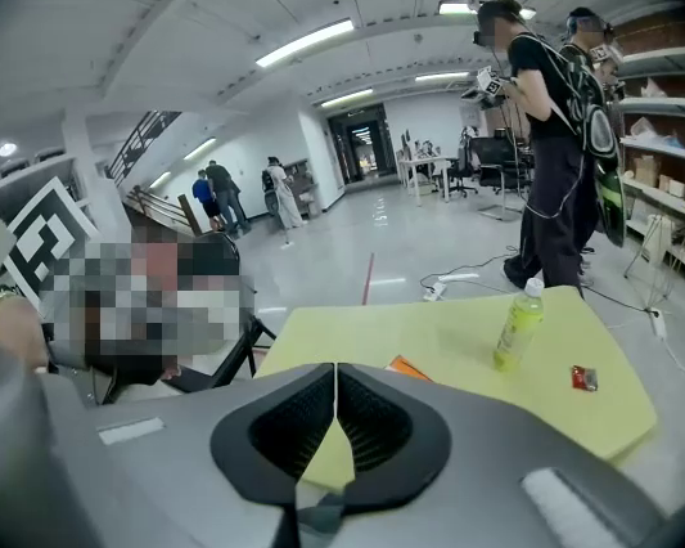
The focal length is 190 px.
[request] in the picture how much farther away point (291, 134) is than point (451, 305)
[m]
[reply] 2.99 m
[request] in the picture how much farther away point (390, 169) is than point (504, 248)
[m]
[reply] 3.62 m
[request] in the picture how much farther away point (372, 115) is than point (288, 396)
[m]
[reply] 4.27 m
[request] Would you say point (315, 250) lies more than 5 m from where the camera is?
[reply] no
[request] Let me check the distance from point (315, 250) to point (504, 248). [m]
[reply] 2.01 m
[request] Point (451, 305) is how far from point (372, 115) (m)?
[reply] 5.82 m
